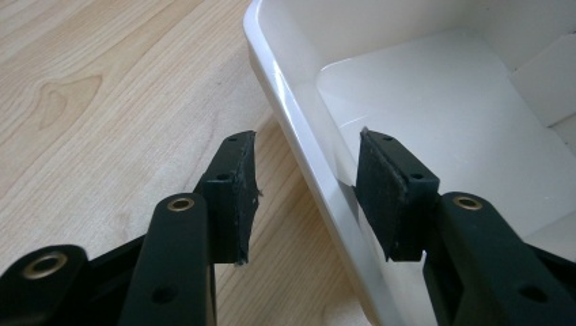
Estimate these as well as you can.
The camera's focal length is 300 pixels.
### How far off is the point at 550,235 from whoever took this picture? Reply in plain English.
The point at 550,235 sits 0.143 meters from the camera.

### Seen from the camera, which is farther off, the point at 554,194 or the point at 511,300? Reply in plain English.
Between the point at 554,194 and the point at 511,300, the one lying at greater depth is the point at 554,194.

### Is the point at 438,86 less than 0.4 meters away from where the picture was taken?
Yes

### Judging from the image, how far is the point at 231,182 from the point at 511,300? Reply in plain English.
The segment joining the point at 231,182 and the point at 511,300 has a length of 0.061 meters.

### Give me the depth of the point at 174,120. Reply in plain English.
The estimated depth of the point at 174,120 from the camera is 0.150 meters.

